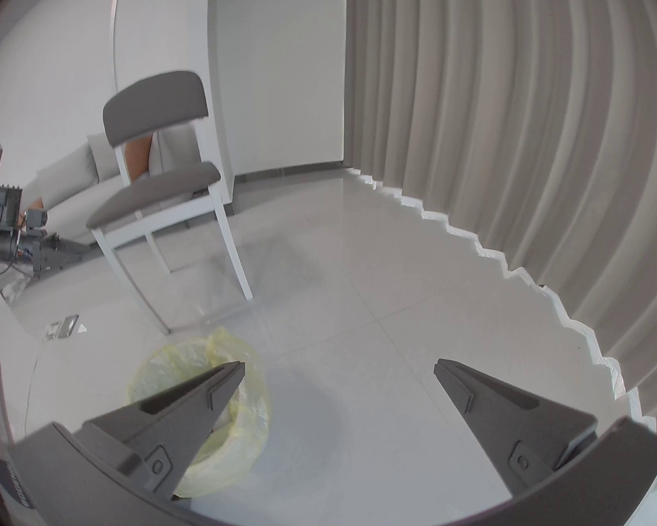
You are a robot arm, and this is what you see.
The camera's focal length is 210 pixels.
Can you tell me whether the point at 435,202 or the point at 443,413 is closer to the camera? The point at 443,413 sits closer.
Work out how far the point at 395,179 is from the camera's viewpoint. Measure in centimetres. The camera is 145.9cm from the point at 395,179.
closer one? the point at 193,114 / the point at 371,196 The point at 193,114 is in front.
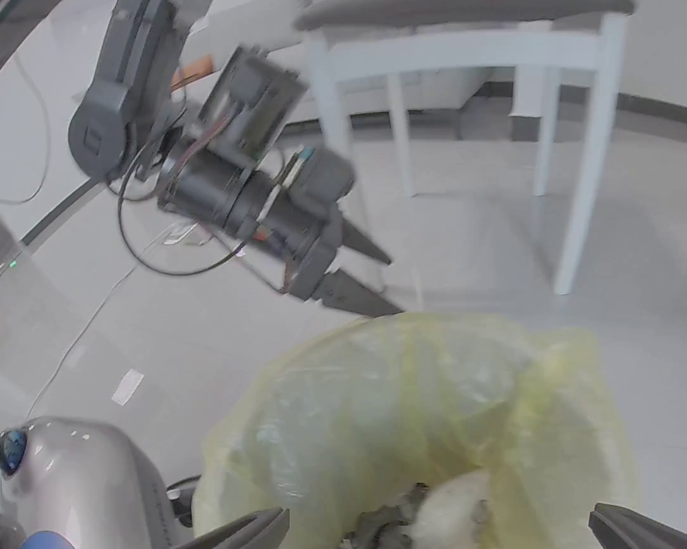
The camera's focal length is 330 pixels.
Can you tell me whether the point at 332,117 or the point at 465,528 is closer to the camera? The point at 465,528 sits closer.
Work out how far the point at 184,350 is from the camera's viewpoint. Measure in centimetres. The camera is 66.5cm from the point at 184,350.
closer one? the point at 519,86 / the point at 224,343 The point at 224,343 is in front.
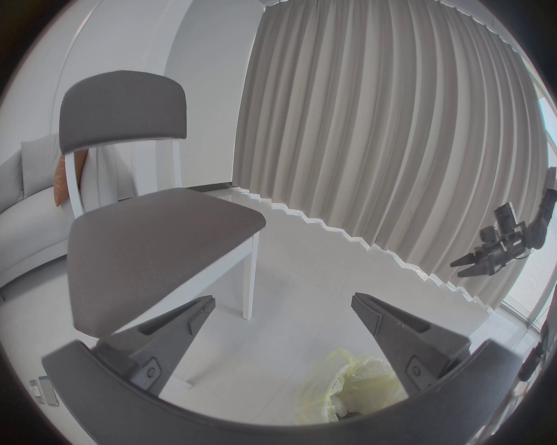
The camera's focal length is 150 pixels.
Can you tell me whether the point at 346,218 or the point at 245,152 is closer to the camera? The point at 346,218 sits closer.
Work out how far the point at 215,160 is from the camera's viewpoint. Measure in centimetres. The camera is 170.9cm from the point at 215,160.
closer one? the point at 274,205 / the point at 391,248 The point at 391,248 is in front.
